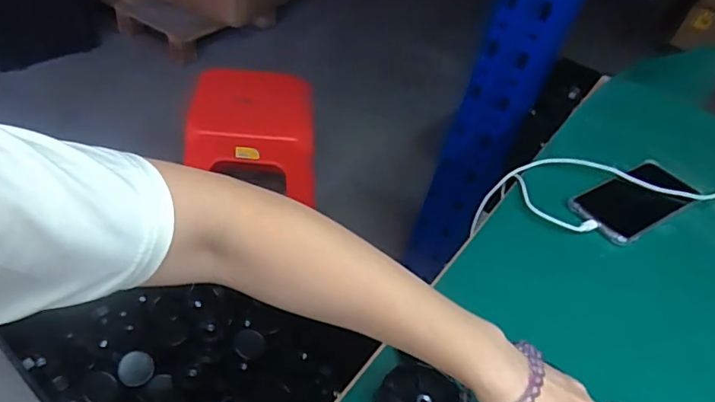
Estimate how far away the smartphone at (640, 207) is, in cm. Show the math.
Edges: (568, 206), (696, 192)
True span parallel to the image plane ~ 15.2 cm
Apparent span = sqrt((696 - 568)**2 + (206 - 192)**2) = 129 px
Focal length ~ 510 px
Depth = focal length * true span / apparent span = 510 * 15.2 / 129 = 60.1 cm
